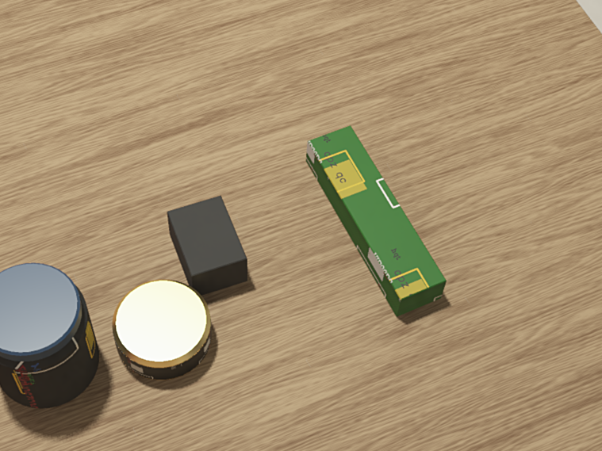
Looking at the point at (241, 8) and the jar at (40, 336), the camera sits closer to the jar at (40, 336).
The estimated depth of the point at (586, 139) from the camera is 109.1 centimetres.
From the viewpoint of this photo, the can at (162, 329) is 92.1 centimetres away.
